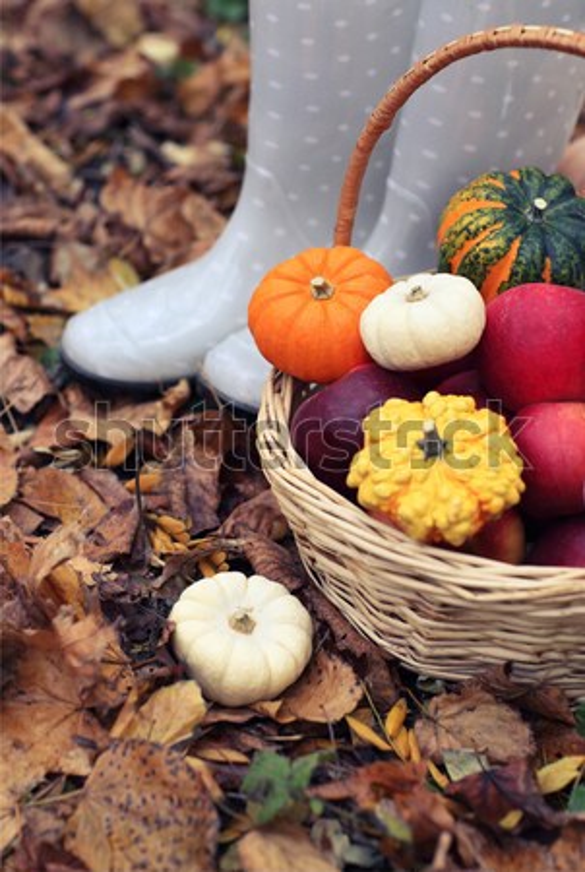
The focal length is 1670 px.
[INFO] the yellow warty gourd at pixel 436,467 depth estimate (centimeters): 87
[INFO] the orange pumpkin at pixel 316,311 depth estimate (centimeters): 97
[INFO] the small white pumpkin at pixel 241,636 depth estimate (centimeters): 91
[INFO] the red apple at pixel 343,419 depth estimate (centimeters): 93
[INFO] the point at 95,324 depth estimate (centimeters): 116
